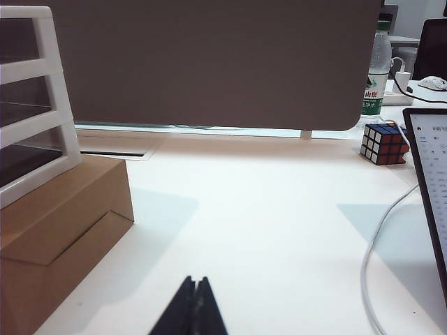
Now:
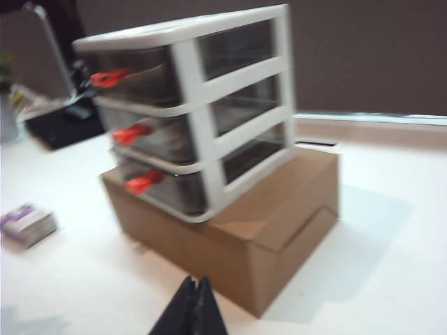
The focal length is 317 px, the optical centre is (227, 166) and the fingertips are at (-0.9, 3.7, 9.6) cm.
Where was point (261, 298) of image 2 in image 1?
[23, 319]
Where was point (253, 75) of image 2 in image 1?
[8, 75]
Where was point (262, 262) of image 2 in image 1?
[23, 277]
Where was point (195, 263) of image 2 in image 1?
out of view
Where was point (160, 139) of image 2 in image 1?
out of view
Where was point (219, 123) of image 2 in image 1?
out of view
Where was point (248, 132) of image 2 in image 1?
[4, 138]
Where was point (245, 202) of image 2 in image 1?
[6, 215]
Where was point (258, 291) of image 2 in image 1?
[16, 312]
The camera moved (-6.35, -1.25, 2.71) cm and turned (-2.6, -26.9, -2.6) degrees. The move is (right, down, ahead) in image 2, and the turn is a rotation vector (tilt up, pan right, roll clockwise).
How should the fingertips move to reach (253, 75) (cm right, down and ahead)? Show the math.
Match in image 1: (8, 75)
Lens distortion: small
With the camera's turn undone = (8, 75) rotated by (2.6, 26.9, 2.6) degrees = (186, 71)
Disparity in x = 186 − 253 = -67 px
Pixels from centre = 186 − 227 = -41 px
Depth = (focal length × move right − pixels from centre × move ahead) ÷ disparity = (317 × (-6.35) − (-41) × 2.71) ÷ (-67) = (-2012.95 − (-111.11)) ÷ (-67) = -1901.84 ÷ (-67) = 28.4 cm
Right of the camera = (x − centre x) × depth ÷ focal length = (253 − 227) × 28.4 ÷ 317 = 2.3 cm
Down from the camera = (y − centre y) × depth ÷ focal length = (75 − 166) × 28.4 ÷ 317 = -8.2 cm
From the fingertips = (right, down, depth) − fingertips = (2.3, -8.2, 28.4) − (-0.9, 3.7, 9.6) = (3.2, -11.9, 18.8) cm
Is that point where the fingertips would close? no
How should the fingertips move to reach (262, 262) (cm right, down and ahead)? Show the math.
Match in image 1: (23, 277)
Lens distortion: small
With the camera's turn undone = (23, 277) rotated by (2.6, 26.9, 2.6) degrees = (192, 240)
Disparity in x = 192 − 262 = -70 px
Pixels from centre = 192 − 227 = -35 px
Depth = (focal length × move right − pixels from centre × move ahead) ÷ disparity = (317 × (-6.35) − (-35) × 2.71) ÷ (-70) = (-2012.95 − (-94.85)) ÷ (-70) = -1918.1 ÷ (-70) = 27.4 cm
Right of the camera = (x − centre x) × depth ÷ focal length = (262 − 227) × 27.4 ÷ 317 = 3.0 cm
Down from the camera = (y − centre y) × depth ÷ focal length = (262 − 166) × 27.4 ÷ 317 = 8.3 cm
From the fingertips = (right, down, depth) − fingertips = (3.0, 8.3, 27.4) − (-0.9, 3.7, 9.6) = (3.9, 4.6, 17.8) cm
Is that point where the fingertips would close? no
